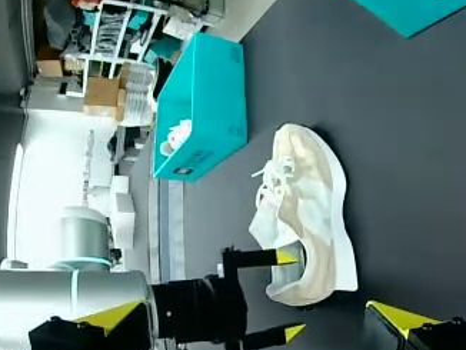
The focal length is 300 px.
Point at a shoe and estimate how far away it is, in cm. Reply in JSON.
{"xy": [299, 223], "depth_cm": 38.8}
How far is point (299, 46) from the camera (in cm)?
53.8
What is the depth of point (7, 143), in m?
3.674
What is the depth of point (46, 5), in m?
2.132
